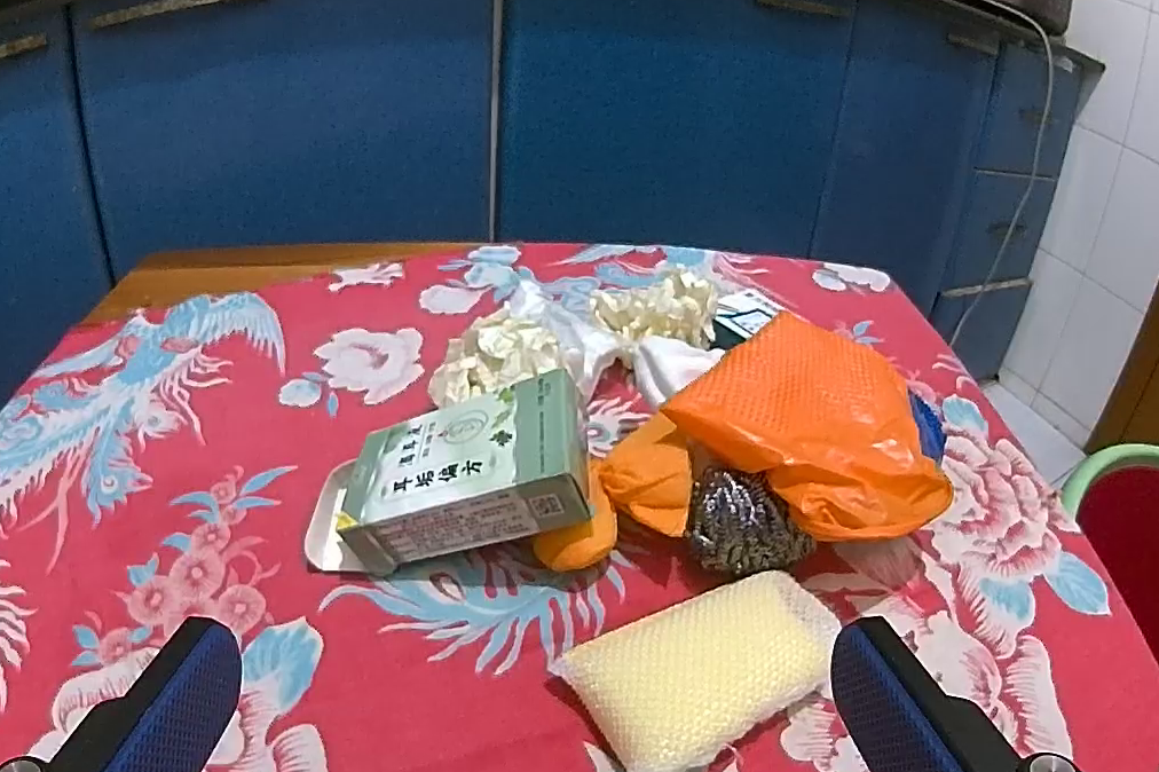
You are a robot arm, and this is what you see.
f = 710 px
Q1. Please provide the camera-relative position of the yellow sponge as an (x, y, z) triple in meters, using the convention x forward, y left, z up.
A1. [0.195, -0.039, -0.078]

